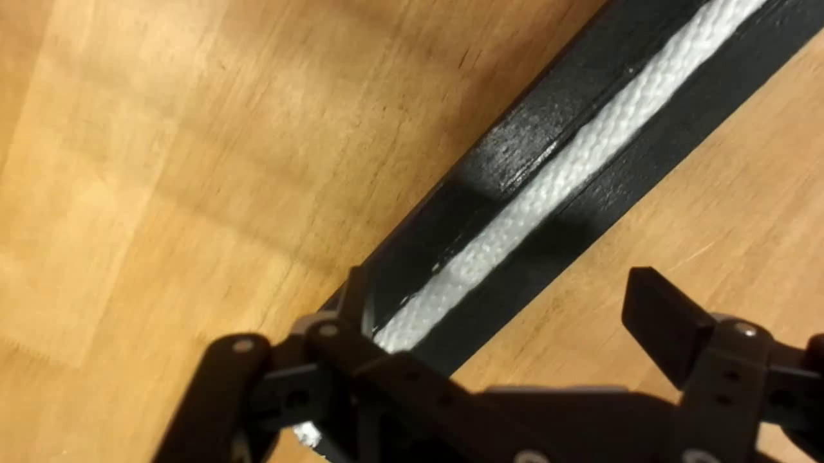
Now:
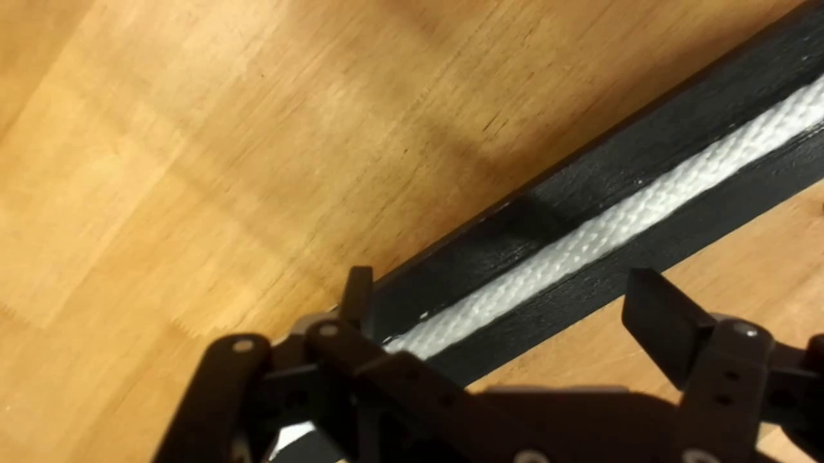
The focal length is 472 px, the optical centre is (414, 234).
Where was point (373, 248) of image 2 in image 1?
[375, 217]
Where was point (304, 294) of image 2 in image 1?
[318, 280]
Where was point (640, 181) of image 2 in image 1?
[630, 70]
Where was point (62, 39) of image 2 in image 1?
[24, 79]
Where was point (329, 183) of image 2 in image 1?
[316, 161]
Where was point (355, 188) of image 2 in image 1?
[342, 160]
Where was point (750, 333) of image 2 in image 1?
on the gripper
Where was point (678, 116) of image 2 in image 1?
out of view
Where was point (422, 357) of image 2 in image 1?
[444, 311]
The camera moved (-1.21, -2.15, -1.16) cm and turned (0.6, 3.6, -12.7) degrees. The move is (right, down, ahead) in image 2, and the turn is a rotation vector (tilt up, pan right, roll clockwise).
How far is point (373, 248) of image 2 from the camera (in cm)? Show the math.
In image 1: (375, 217)
Lens distortion: small
Without the rotation = (375, 217) rotated by (-0.6, -3.6, 12.7) degrees = (349, 210)
Parallax in y = 210 − 248 = -38 px
Pixels from centre = 210 − 234 = -24 px
Depth = (focal length × move down − pixels from centre × move ahead) ÷ parallax = (472 × (-2.15) − (-24) × (-1.16)) ÷ (-38) = (-1014.8 − 27.84) ÷ (-38) = -1042.64 ÷ (-38) = 27.4 cm
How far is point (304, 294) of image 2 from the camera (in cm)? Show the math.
In image 1: (318, 280)
Lens distortion: small
Without the rotation = (318, 280) rotated by (-0.6, -3.6, 12.7) degrees = (278, 260)
Parallax in y = 260 − 294 = -34 px
Pixels from centre = 260 − 234 = 26 px
Depth = (focal length × move down − pixels from centre × move ahead) ÷ parallax = (472 × (-2.15) − 26 × (-1.16)) ÷ (-34) = (-1014.8 − (-30.16)) ÷ (-34) = -984.64 ÷ (-34) = 29.0 cm
